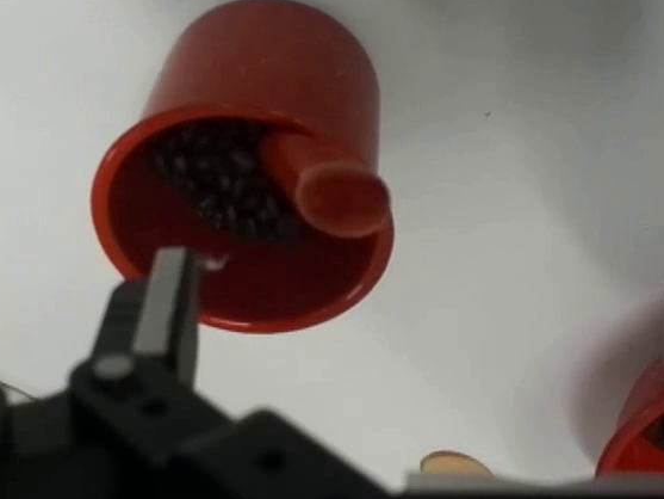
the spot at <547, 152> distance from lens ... 0.341 m
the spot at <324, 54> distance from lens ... 0.278 m
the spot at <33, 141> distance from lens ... 0.354 m
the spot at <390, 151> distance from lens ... 0.346 m
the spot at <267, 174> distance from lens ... 0.309 m
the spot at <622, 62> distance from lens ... 0.313 m
